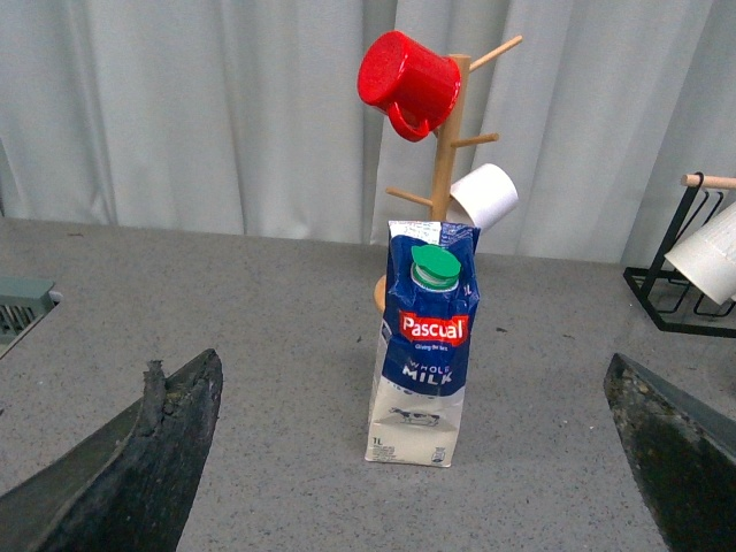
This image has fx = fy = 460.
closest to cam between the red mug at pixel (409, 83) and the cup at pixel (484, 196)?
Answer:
red mug
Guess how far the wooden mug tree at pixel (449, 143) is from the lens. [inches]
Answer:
19
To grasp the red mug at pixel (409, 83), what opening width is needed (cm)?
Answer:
9
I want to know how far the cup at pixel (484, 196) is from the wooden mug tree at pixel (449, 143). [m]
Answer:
0.08
